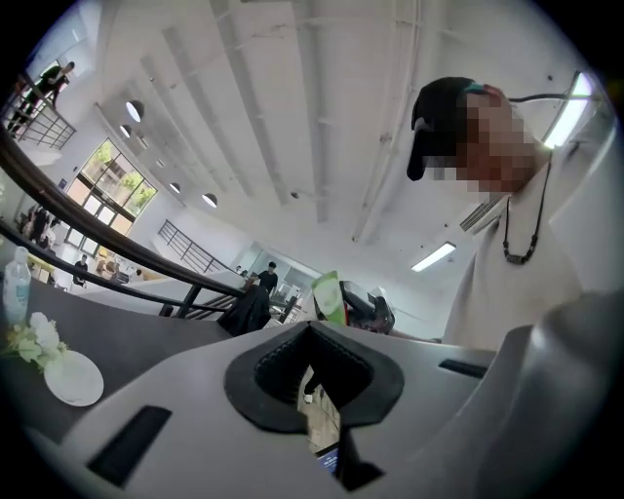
The extra depth of point (362, 266) over point (302, 154) is 1.01 m.
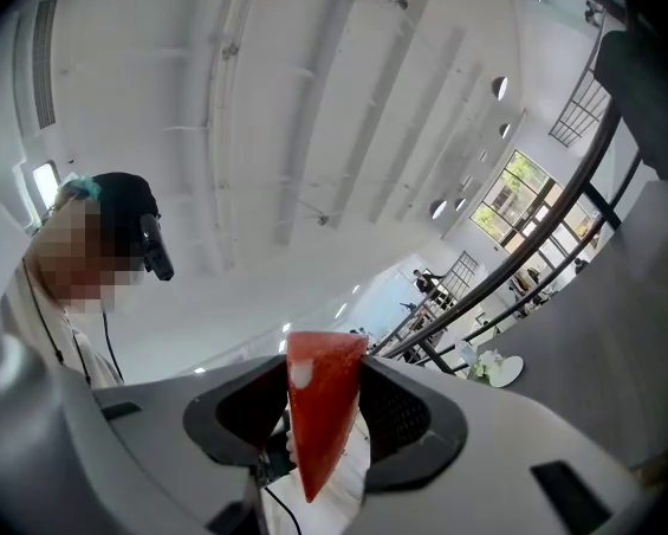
The extra depth of point (403, 158) over point (180, 141) is 2.33 m.
